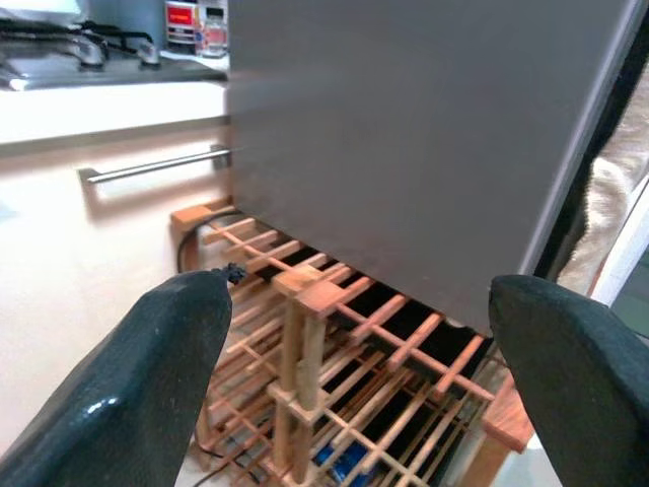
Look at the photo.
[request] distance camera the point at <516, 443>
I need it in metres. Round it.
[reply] 0.32 m
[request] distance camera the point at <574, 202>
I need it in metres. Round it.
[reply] 0.31 m
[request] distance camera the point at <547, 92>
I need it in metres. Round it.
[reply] 0.30 m
